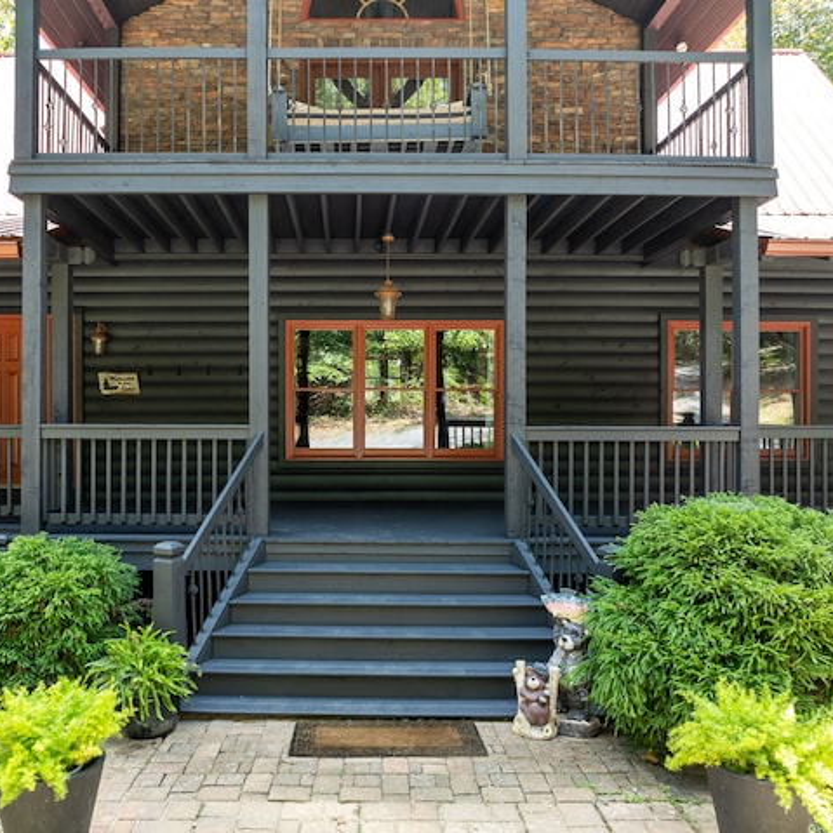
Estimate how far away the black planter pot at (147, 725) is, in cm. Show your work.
Opposite edges: (123, 731), (177, 723)
Physical span: about 30.9 cm
Span in the image = sqrt((177 - 123)^2 + (731 - 723)^2) = 55 px
Focal length: about 720 px
Depth = focal length * physical span / span in the image = 720 * 30.9 / 55 = 404.5 cm
